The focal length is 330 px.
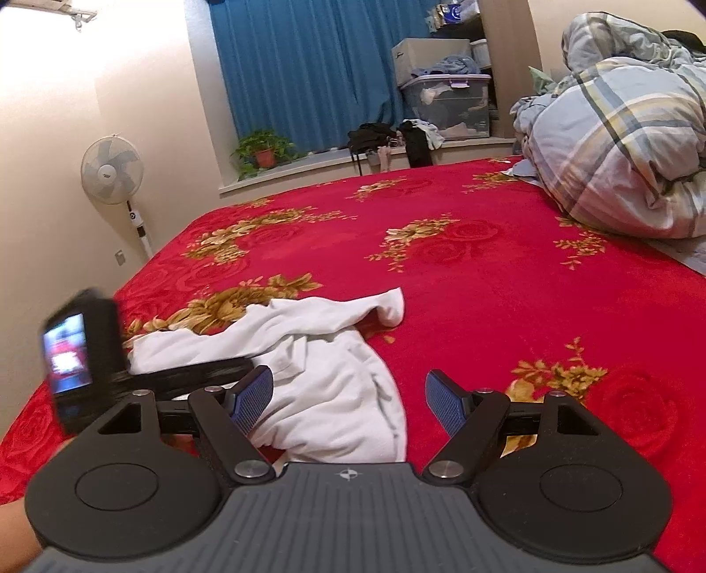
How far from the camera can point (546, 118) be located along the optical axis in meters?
0.73

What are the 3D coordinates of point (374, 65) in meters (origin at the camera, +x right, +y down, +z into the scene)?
(0.188, -1.823, 2.153)

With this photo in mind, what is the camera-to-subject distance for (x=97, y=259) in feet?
5.40

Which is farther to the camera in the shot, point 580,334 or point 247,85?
point 247,85

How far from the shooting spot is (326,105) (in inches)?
90.55

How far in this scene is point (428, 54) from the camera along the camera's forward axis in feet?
5.89

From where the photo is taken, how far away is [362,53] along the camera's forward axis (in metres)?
2.10

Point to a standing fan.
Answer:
(113,170)

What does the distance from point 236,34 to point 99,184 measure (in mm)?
1676

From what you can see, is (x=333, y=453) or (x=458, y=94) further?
(x=458, y=94)

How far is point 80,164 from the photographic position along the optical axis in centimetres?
145.5

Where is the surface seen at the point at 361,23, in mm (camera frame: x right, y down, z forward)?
(84, -2162, 1960)

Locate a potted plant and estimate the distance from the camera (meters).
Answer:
(265, 152), 2.188 meters

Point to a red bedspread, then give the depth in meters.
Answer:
(508, 282), 0.548 meters

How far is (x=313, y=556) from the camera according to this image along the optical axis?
0.120 feet

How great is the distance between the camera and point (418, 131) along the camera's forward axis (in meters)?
1.88

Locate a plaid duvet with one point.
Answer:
(618,146)

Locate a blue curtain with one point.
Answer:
[309, 71]

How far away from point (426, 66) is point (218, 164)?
5.103 feet

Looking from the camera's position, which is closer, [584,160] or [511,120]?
[584,160]

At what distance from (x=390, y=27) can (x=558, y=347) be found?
8.937 feet

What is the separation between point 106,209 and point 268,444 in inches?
86.71
